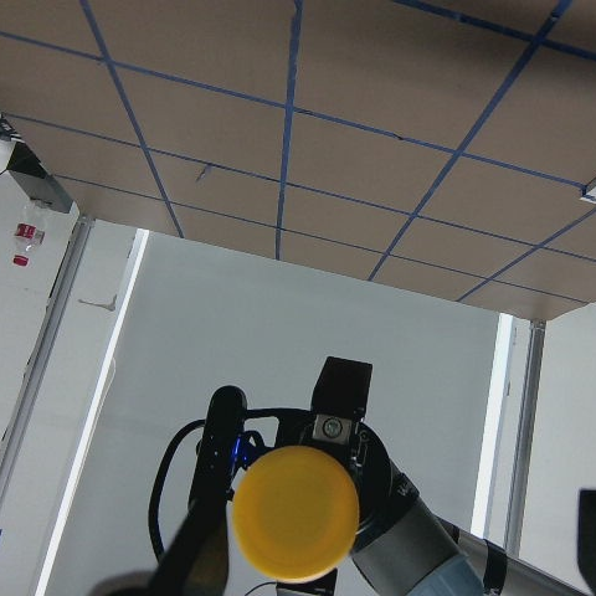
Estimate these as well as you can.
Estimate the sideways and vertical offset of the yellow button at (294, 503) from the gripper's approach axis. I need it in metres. Shift 0.035 metres left and 0.025 metres down.
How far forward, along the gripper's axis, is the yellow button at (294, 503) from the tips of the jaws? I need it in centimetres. Something like 5.4 centimetres.
